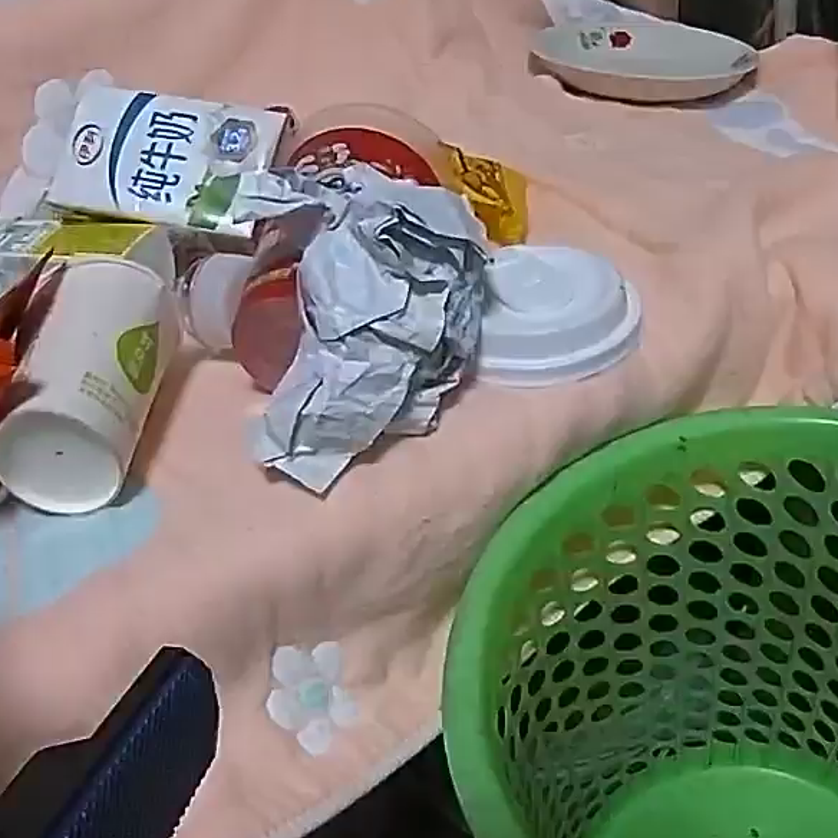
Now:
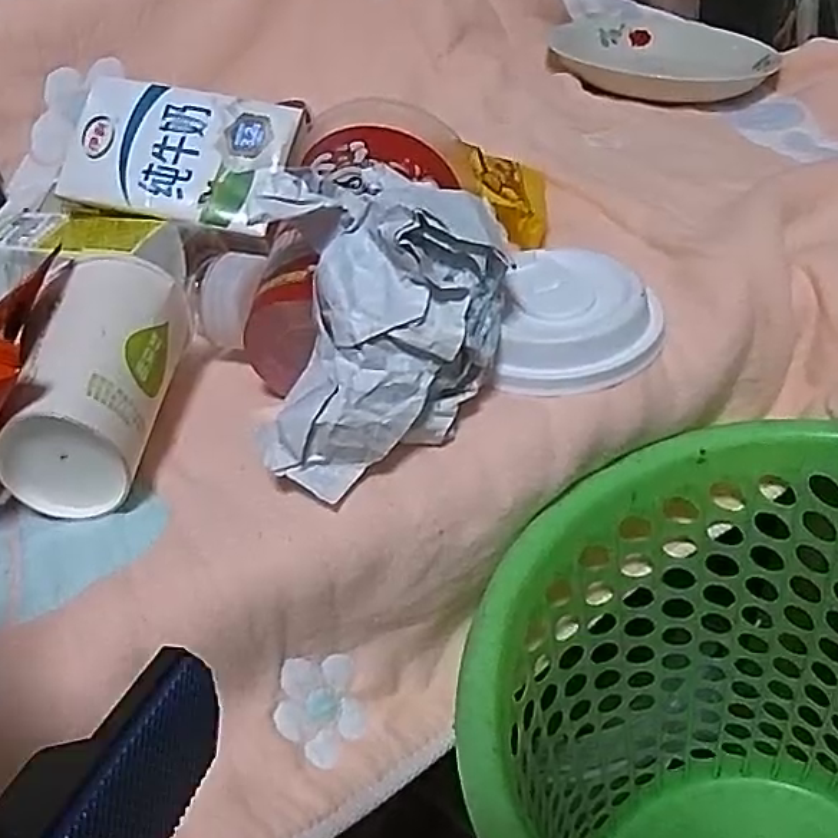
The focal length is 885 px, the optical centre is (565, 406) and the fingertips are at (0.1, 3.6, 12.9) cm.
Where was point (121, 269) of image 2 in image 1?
[112, 271]
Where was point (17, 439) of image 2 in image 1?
[14, 436]
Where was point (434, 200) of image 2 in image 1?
[413, 197]
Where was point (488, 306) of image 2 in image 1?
[467, 298]
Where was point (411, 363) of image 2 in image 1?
[392, 354]
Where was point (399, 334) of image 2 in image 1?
[380, 326]
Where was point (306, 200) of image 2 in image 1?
[289, 199]
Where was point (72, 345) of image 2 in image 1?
[65, 344]
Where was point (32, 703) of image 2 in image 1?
[31, 697]
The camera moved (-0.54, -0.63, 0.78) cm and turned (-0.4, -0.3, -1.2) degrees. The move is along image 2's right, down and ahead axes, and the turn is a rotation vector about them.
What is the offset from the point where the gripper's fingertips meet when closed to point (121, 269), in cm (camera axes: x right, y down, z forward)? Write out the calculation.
Same point in image 1: (112, 271)
Lens distortion: too large to triangulate
Estimated depth ≈ 30.2 cm
Right of the camera ≈ -16.8 cm
Down from the camera ≈ -5.2 cm
Offset = (right, down, depth) − fingertips = (-16.8, -5.2, 30.2) − (0.1, 3.6, 12.9) = (-16.9, -8.8, 17.3) cm
Between the fingers? no
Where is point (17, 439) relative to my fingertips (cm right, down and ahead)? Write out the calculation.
Same point in image 1: (14, 436)
Lens distortion: too large to triangulate
Estimated depth ≈ 25.7 cm
Right of the camera ≈ -18.5 cm
Down from the camera ≈ 1.1 cm
Offset = (right, down, depth) − fingertips = (-18.5, 1.1, 25.7) − (0.1, 3.6, 12.9) = (-18.6, -2.5, 12.8) cm
Between the fingers? no
